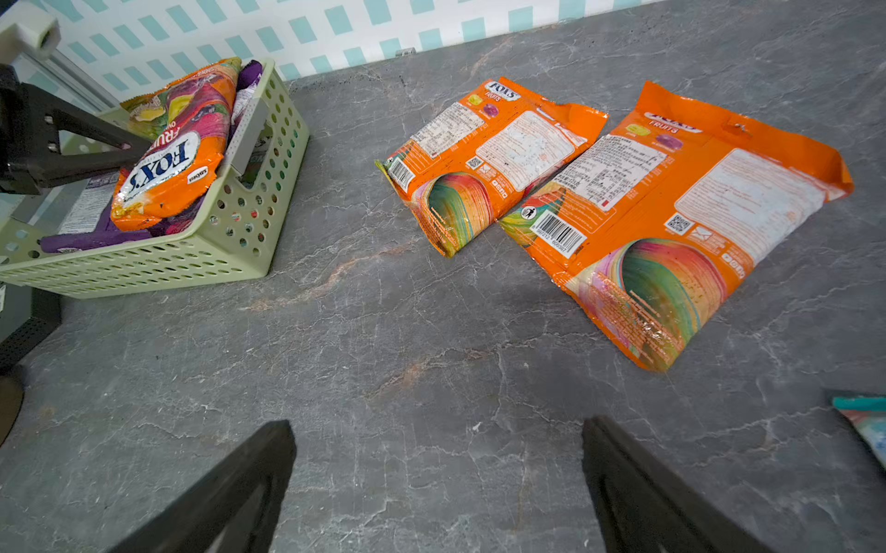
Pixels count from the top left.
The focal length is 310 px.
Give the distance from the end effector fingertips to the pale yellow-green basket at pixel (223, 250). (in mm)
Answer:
247mm in a straight line.
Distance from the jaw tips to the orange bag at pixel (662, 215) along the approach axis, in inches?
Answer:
The orange bag at pixel (662, 215): 5.3in.
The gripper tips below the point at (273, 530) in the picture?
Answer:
No.
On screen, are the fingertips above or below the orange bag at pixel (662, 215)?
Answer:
The fingertips appear below the orange bag at pixel (662, 215) in the frame.
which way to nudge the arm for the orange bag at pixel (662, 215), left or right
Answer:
Should be right.
